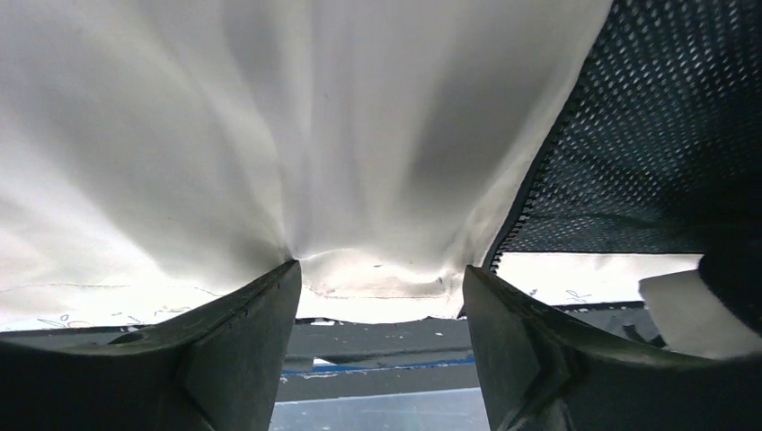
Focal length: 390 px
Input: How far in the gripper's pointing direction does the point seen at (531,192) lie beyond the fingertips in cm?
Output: 0.6
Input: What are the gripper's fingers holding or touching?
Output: Their tips appear to be at the lower edge of the pale fabric, possibly touching it.
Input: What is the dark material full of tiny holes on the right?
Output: Black mesh fabric
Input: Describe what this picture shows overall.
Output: A close-up of pale, cream-white fabric with soft folds and a stitched lower edge, with a section of dark mesh on the right. Two dark gripper fingers reach in from the bottom, and a black and white piece pokes in at the right edge. Below the fabric are dark strips, a thin blue line and a greyish surface.
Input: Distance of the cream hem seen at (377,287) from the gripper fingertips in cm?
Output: 1.8
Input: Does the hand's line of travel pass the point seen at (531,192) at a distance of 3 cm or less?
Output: no
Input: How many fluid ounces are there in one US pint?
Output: 16 US fluid ounces
